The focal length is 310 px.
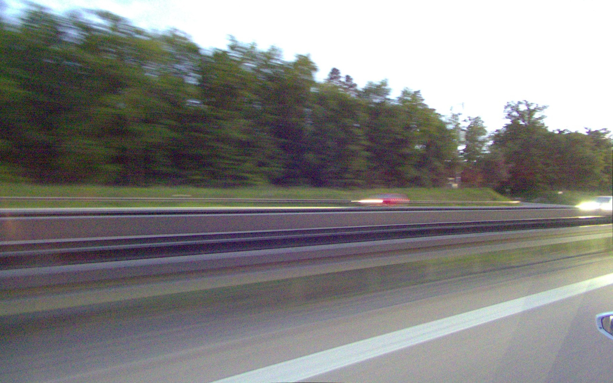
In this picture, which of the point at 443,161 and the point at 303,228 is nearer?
the point at 303,228

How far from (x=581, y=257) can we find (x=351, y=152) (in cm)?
3959

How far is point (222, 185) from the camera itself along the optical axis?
1546 inches

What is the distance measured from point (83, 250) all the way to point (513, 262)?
8.32 m

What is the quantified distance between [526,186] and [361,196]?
55.1m

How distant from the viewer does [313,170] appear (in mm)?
48173

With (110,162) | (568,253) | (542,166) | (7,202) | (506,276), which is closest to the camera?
(506,276)

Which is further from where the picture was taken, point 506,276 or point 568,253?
point 568,253

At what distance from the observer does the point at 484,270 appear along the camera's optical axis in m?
6.24

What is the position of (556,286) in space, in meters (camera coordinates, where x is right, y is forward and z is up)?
(4.02, 5.11, -1.44)

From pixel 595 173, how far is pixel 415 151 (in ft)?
171

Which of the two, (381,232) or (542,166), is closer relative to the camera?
(381,232)

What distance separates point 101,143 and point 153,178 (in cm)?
1415

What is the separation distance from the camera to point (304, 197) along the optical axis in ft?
117

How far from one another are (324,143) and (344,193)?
1285 centimetres

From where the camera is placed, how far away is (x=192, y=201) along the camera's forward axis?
28422 millimetres

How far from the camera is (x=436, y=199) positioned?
4622 centimetres

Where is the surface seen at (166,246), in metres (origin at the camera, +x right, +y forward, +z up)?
(-2.10, 4.63, -0.75)

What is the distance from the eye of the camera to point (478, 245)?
18.2ft

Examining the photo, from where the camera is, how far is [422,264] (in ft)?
22.8

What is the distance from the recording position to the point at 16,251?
396cm

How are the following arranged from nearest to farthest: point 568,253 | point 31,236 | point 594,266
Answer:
point 31,236 < point 594,266 < point 568,253

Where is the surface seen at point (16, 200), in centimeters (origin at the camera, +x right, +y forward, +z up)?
(-2093, 2248, -47)
